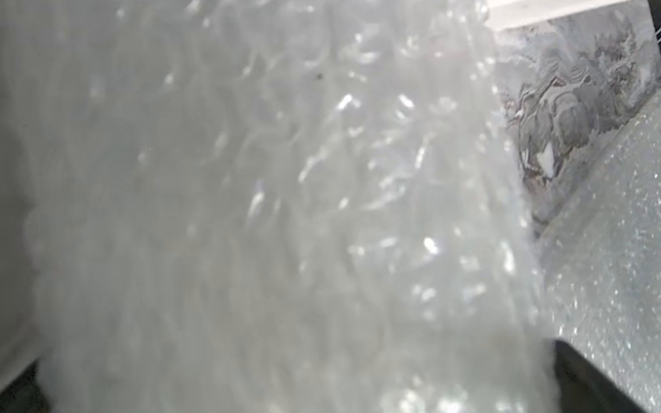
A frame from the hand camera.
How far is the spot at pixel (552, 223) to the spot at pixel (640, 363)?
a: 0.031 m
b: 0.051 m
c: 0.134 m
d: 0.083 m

c

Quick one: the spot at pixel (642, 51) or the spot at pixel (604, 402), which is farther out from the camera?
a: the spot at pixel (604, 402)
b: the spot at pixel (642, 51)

b

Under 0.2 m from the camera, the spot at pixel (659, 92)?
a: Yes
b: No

b

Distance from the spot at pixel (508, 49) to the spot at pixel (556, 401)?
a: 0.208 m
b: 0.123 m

a

